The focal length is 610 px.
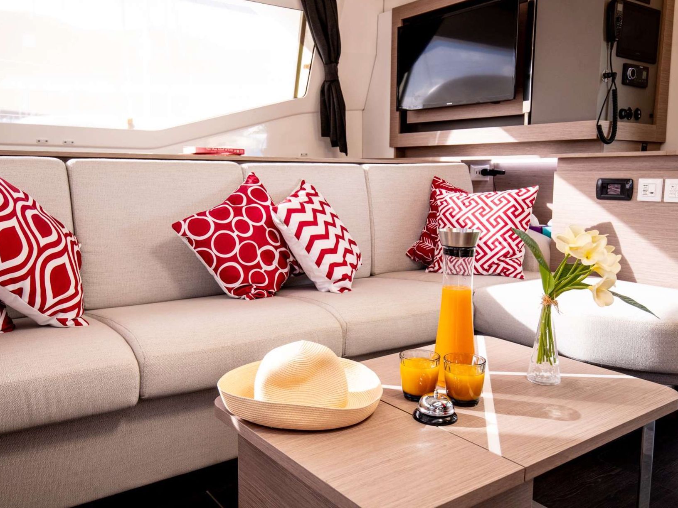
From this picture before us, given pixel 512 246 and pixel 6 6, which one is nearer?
pixel 512 246

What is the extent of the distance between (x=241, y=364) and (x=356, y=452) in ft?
2.37

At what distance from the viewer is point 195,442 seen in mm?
1690

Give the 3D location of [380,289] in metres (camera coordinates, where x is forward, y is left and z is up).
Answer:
(2.27, -0.15, -0.13)

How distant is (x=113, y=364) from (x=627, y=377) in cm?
120

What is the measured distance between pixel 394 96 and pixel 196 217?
2.91m

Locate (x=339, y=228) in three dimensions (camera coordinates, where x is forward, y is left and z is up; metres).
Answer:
(2.31, 0.00, 0.10)

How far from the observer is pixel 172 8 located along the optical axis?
13.4ft

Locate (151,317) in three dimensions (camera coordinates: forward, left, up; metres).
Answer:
(1.79, 0.55, -0.19)

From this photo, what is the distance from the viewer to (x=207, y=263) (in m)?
2.03

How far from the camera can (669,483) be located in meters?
1.79

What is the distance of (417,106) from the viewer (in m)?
4.34

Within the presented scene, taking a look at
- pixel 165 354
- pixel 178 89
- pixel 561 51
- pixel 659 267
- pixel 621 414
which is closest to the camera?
pixel 621 414

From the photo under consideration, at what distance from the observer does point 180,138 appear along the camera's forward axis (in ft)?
13.7

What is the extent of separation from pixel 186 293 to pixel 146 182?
412mm

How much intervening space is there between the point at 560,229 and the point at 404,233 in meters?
0.80

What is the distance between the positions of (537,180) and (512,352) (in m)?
2.40

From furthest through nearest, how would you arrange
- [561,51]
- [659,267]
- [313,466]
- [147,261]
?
[561,51] > [659,267] > [147,261] > [313,466]

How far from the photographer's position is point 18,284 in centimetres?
157

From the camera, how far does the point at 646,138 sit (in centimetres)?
331

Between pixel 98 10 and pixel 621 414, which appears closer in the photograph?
pixel 621 414

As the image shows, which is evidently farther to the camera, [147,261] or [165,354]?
[147,261]

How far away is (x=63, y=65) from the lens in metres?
3.76
